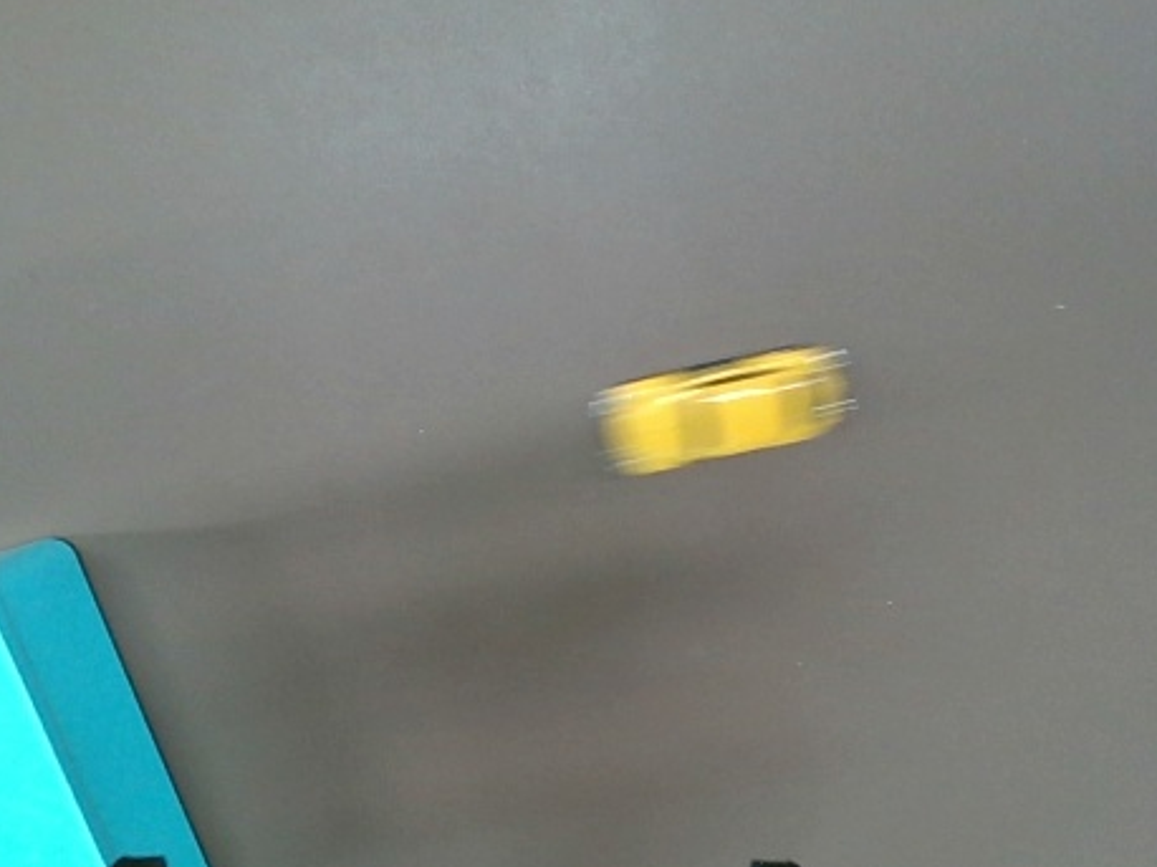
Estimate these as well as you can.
The longest visible dimension of the yellow beetle car is 12.6 cm.
A gripper closing on the yellow beetle car needs an opening of about 4.8 cm.
Looking through the camera, the yellow beetle car is about 49.7 cm away.
